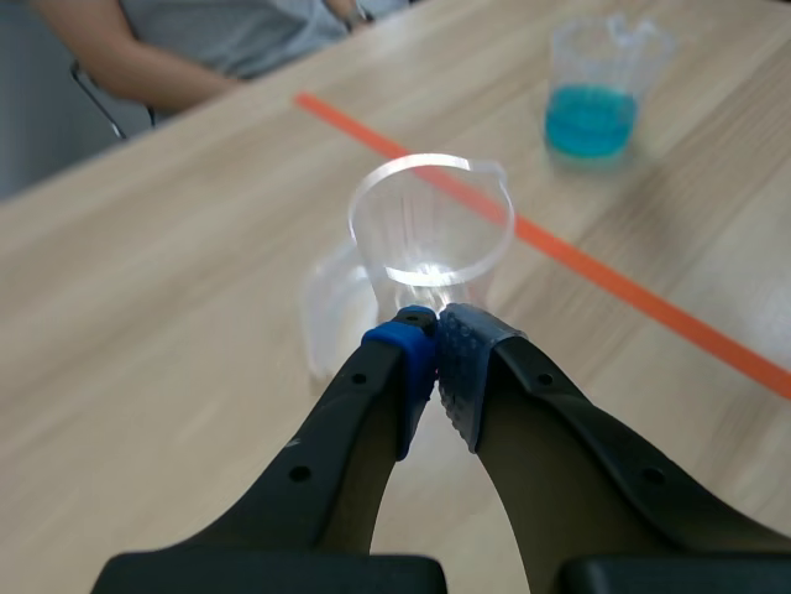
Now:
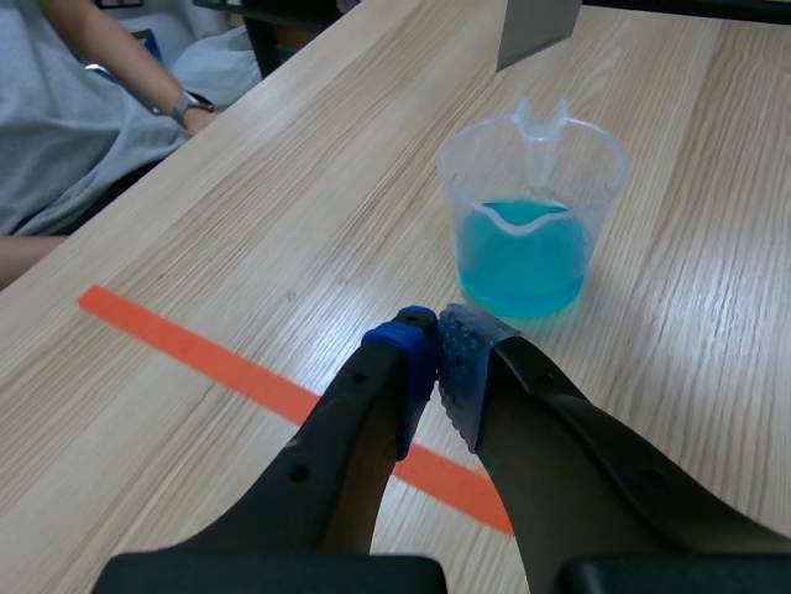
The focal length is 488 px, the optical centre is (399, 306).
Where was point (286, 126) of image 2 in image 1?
[445, 26]
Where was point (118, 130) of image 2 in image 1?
[306, 20]
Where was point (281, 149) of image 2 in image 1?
[439, 39]
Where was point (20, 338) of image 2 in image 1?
[256, 109]
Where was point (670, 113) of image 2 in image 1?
[738, 67]
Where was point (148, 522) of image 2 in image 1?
[329, 203]
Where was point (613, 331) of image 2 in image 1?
[637, 175]
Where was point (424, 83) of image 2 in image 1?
[555, 17]
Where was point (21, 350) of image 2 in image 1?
[257, 115]
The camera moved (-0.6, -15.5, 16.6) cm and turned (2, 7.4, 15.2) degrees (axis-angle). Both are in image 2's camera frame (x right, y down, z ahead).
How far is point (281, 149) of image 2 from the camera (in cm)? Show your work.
In image 1: (439, 39)
Lens distortion: small
Corrected for the turn = (439, 39) rotated by (-2, -7.4, -15.2) degrees = (308, 66)
Disparity in y = 66 - 149 = -83 px
Pixels from centre = 66 - 306 = -240 px
Depth = (focal length * move down - pixels from centre * move ahead) / disparity = (488 * (-15.5) - (-240) * 16.6) / (-83) = (-7564 - (-3984)) / (-83) = -3580 / (-83) = 43.1 cm
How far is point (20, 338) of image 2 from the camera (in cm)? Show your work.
In image 1: (256, 109)
Lens distortion: small
Corrected for the turn = (256, 109) rotated by (-2, -7.4, -15.2) degrees = (140, 173)
Disparity in y = 173 - 338 = -165 px
Pixels from centre = 173 - 306 = -133 px
Depth = (focal length * move down - pixels from centre * move ahead) / disparity = (488 * (-15.5) - (-133) * 16.6) / (-165) = (-7564 - (-2207.8)) / (-165) = -5356.2 / (-165) = 32.5 cm
